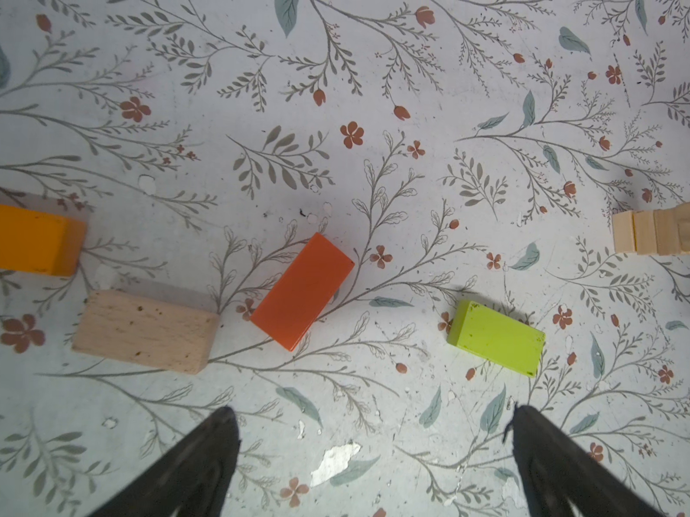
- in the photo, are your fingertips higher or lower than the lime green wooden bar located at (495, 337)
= lower
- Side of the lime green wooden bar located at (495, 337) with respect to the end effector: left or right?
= right
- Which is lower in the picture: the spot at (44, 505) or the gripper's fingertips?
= the spot at (44, 505)
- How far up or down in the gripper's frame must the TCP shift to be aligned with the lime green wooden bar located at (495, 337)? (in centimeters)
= 4.2 down
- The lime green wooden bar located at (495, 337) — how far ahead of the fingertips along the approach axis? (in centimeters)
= 8.6
